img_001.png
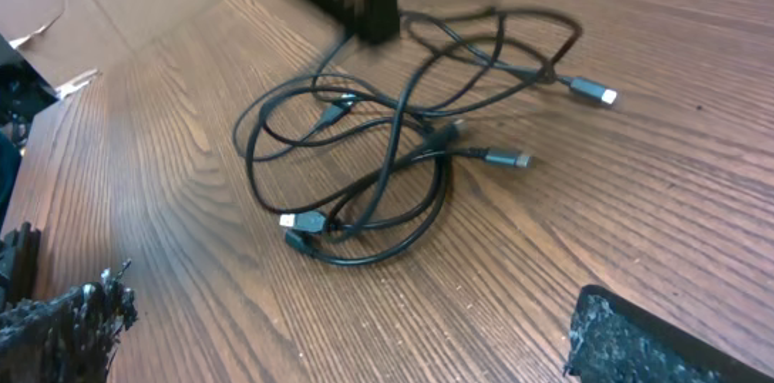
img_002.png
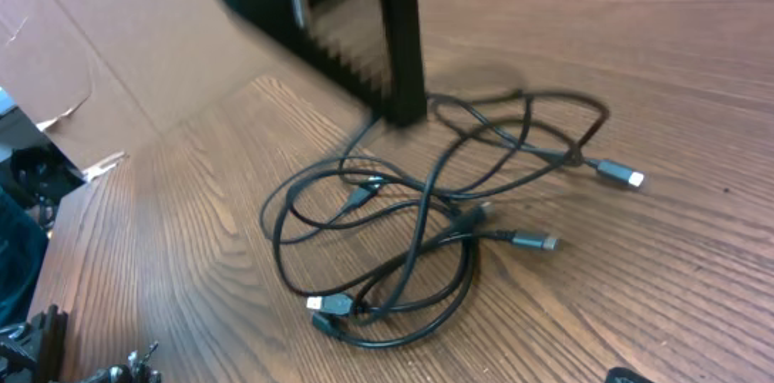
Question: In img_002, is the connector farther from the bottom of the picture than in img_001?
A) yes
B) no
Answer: B

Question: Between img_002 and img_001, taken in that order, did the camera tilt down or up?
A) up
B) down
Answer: B

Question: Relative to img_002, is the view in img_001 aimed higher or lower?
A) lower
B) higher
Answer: A

